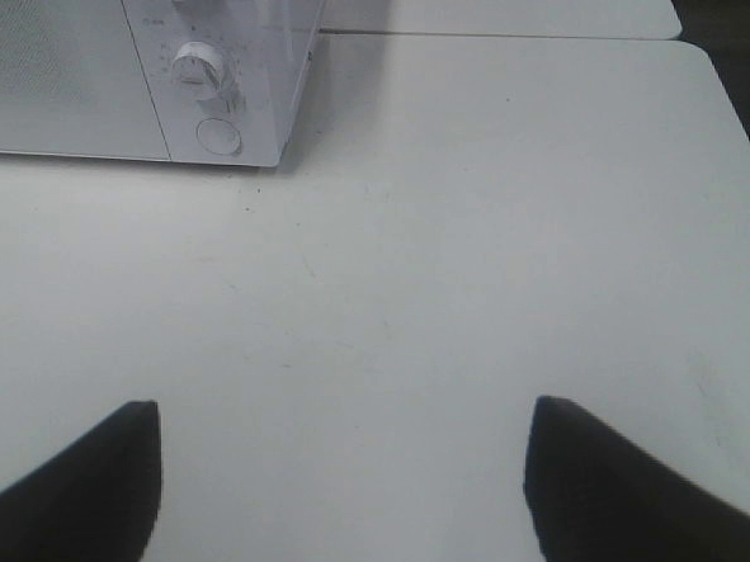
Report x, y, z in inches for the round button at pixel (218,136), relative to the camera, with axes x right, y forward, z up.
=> (-3.9, 20.0, 4.5)
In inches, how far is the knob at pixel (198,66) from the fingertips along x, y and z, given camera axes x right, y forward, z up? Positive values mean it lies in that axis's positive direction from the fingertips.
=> (-4.0, 12.6, 7.1)
